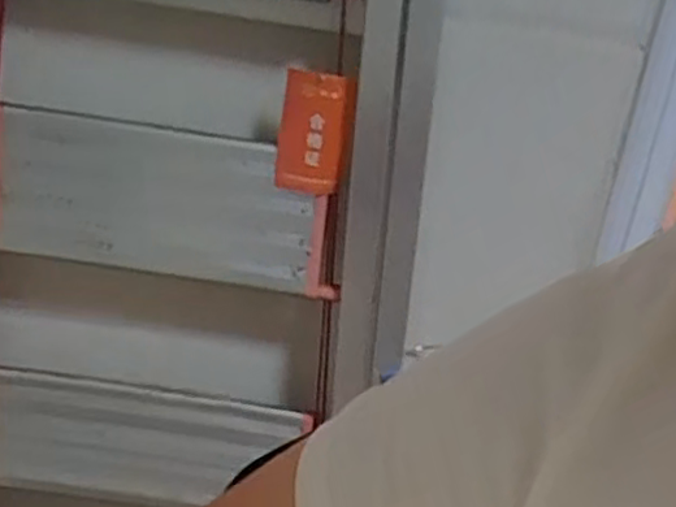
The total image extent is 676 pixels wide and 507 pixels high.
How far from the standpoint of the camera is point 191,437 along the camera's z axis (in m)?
0.728

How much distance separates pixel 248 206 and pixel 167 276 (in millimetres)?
88

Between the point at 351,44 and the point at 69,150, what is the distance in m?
0.226

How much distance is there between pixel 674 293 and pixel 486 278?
454mm

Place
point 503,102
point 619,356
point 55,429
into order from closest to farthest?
point 619,356, point 503,102, point 55,429

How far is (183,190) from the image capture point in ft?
2.090

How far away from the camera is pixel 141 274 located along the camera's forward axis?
25.72 inches

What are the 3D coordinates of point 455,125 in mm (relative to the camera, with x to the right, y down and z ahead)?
(86, -93, 594)

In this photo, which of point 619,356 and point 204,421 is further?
point 204,421

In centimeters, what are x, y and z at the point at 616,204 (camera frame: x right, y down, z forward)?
(22.1, -3.9, 64.8)

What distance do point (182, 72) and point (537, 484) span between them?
0.469 m

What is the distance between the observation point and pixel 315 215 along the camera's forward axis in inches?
24.76

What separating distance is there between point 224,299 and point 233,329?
4.9 cm

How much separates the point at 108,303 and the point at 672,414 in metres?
0.577

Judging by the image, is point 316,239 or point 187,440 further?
point 187,440

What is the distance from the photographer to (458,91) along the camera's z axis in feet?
1.901

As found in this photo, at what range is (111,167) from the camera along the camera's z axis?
24.26 inches

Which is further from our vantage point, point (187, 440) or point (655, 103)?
point (187, 440)

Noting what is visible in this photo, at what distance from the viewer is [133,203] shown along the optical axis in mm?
626

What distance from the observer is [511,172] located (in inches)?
24.98

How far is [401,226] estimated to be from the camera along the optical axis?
2.085ft

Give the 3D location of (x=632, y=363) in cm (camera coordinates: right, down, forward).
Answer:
(7.4, 2.8, 20.7)

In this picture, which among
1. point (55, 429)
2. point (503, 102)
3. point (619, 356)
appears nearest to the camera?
point (619, 356)
